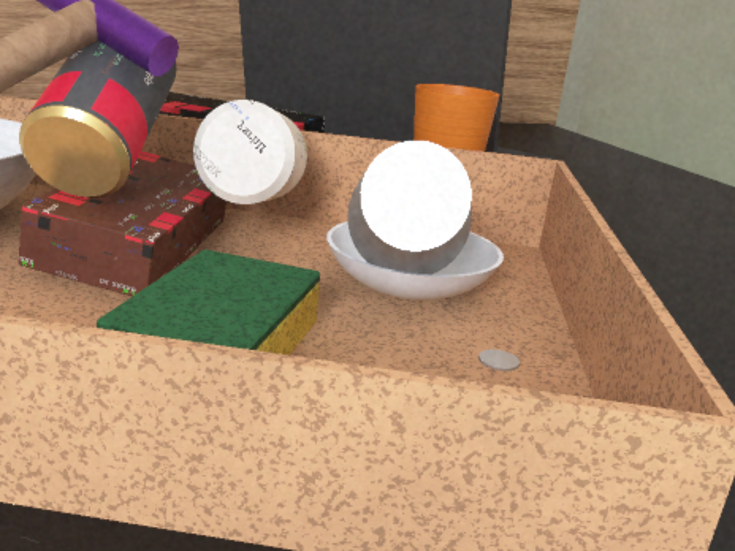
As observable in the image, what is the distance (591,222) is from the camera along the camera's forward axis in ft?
1.490

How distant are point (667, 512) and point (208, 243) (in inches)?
15.33

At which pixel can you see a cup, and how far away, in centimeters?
[411, 209], 38.1 centimeters

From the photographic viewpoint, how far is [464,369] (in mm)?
407

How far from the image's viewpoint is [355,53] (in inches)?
31.15

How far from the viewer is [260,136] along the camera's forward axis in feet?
1.619

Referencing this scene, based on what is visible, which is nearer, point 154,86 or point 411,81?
point 154,86

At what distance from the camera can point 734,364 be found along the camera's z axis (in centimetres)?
45.8

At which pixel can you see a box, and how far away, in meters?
[122,227], 0.441 meters

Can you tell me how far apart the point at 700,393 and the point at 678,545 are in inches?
2.02

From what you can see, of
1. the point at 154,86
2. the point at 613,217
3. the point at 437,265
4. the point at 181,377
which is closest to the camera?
the point at 181,377

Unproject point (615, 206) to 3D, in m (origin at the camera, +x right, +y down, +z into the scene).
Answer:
(0.259, -0.072, 0.798)

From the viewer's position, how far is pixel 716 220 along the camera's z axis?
0.784m

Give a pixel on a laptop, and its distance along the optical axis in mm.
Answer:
[369,40], 775 mm

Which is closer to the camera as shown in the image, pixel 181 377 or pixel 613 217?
pixel 181 377

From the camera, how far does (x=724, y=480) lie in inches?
9.46

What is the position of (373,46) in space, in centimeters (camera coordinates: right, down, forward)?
(0.5, -23.4, 77.6)

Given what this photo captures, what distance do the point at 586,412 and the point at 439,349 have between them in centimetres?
19.3

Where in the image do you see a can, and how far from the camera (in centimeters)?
[92,121], 42.6 centimeters

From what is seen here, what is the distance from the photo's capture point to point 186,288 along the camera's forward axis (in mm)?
386

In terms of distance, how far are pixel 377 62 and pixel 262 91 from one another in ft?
0.563
